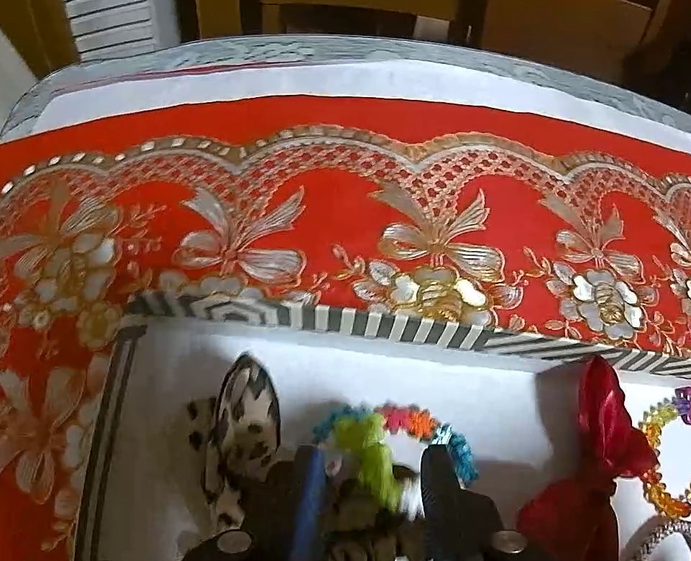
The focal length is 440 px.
depth of the spot at pixel column 331, row 334 = 185 mm
greater camera distance (the spot at pixel column 429, row 225, the spot at pixel column 287, row 428) = the spot at pixel column 429, row 225
the spot at pixel column 70, row 263 camera distance = 216 mm
